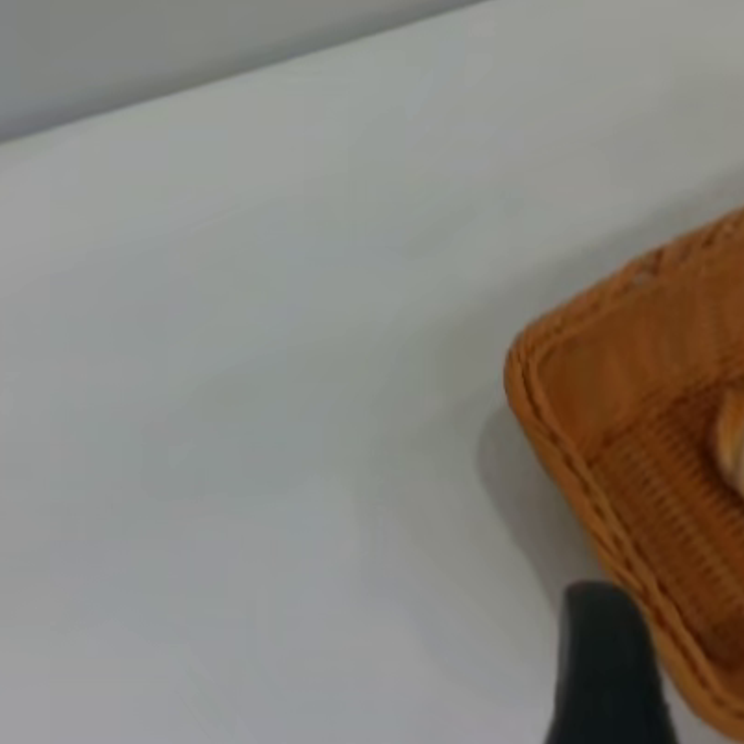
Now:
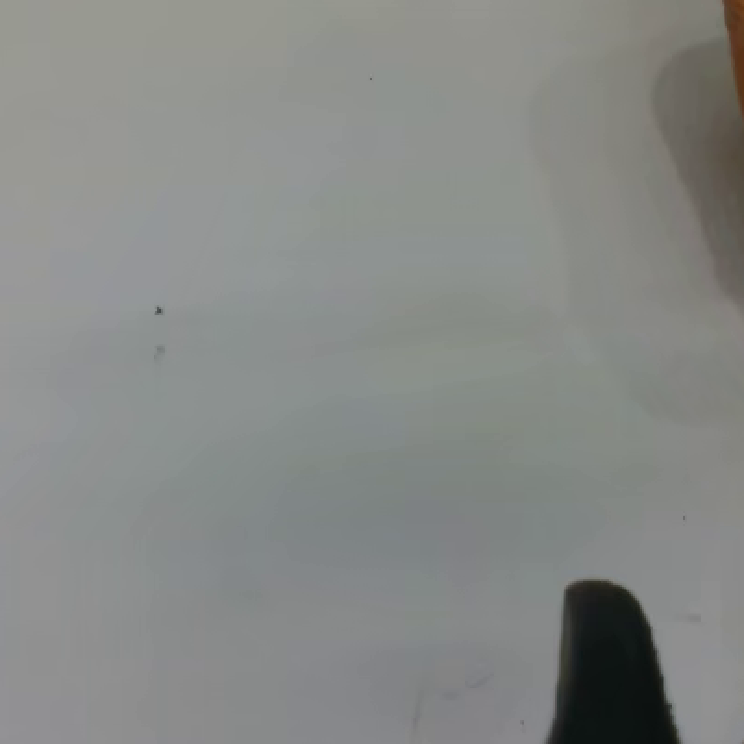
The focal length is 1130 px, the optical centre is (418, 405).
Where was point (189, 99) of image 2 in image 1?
[10, 548]
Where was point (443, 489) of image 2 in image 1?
out of view
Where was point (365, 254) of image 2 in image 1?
[223, 705]
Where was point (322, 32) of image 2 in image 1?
[138, 441]
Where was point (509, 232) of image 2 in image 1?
[365, 649]
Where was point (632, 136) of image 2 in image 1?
[466, 512]
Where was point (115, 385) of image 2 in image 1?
out of view
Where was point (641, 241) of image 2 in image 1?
[495, 636]
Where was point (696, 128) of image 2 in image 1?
[526, 493]
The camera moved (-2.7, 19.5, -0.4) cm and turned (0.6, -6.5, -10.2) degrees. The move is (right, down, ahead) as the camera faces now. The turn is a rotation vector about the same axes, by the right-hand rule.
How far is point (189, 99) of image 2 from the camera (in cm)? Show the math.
Match in image 1: (10, 548)
Lens distortion: small
With the camera's turn undone = (10, 548) rotated by (-0.6, 6.5, 10.2) degrees = (130, 494)
Disparity in y = 494 - 99 = 395 px
Pixels from centre = 494 - 405 = 89 px
Depth = (focal length * move down - pixels from centre * move ahead) / disparity = (1130 * 19.5 - 89 * (-0.4)) / 395 = (22035 - (-35.6)) / 395 = 22070.6 / 395 = 55.9 cm
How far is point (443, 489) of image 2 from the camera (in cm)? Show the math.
Match in image 1: out of view, so can't triangulate
Estimated depth ≈ 46.0 cm
